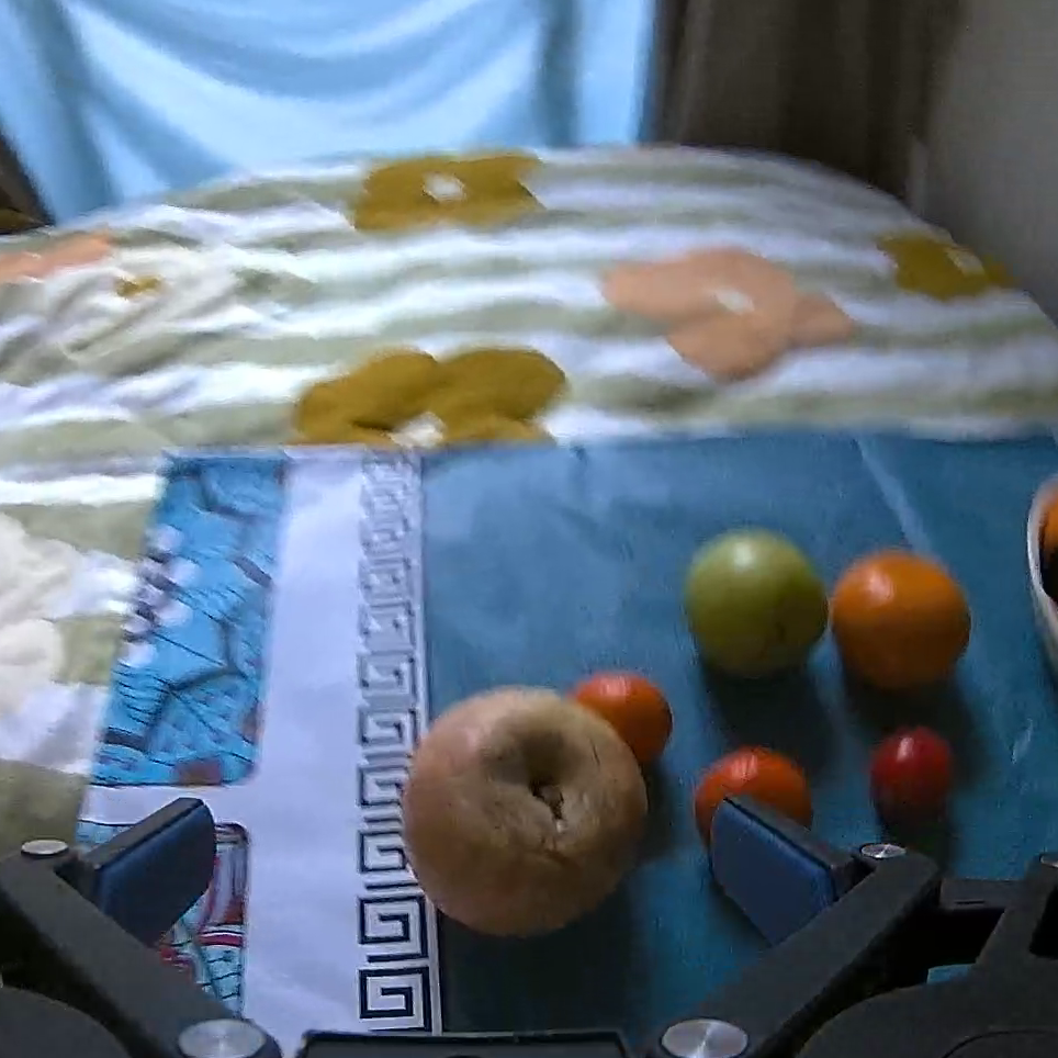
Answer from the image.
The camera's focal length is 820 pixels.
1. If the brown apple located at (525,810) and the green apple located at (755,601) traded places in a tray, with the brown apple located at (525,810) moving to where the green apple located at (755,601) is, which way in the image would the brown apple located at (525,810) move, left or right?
Right
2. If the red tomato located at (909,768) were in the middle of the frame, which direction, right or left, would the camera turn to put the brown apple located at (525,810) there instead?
Left
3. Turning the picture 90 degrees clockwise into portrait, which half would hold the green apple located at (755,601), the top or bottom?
Bottom
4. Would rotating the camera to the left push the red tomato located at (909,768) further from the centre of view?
Yes
